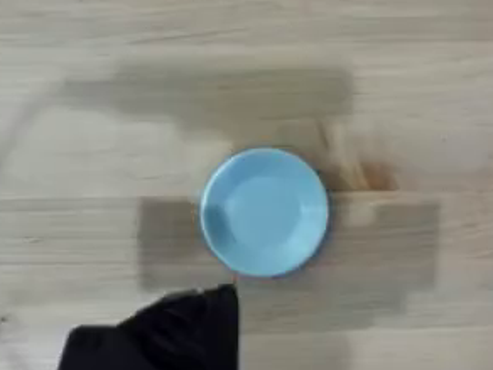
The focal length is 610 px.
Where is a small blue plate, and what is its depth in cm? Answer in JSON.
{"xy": [265, 213], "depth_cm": 38.7}
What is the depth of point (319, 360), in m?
0.41
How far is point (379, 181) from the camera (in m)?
0.39
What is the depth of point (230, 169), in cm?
37.6
